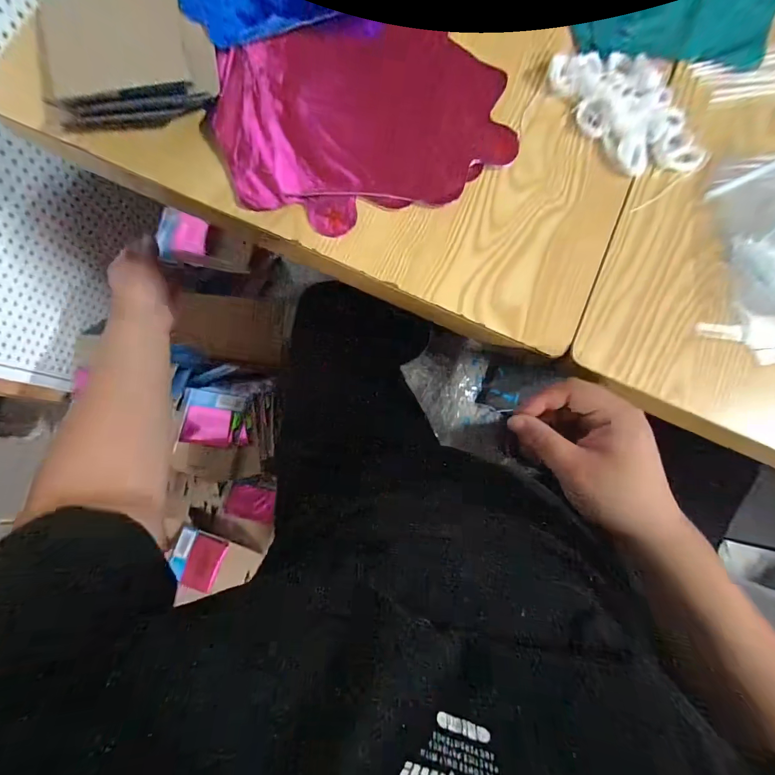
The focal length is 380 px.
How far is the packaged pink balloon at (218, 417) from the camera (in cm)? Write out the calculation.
Endpoints: (178, 433), (248, 433)
Real size: about 12.4 cm
Size in the image = 248 - 178 = 70 px
Distance = focal length * real size / size in the image = 380 * 12.4 / 70 = 67.3 cm
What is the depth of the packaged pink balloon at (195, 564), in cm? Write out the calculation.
Endpoints: (206, 533), (185, 587)
Real size: about 10.3 cm
Size in the image = sqrt((206 - 185)^2 + (587 - 533)^2) = 58 px
Distance = focal length * real size / size in the image = 380 * 10.3 / 58 = 67.5 cm
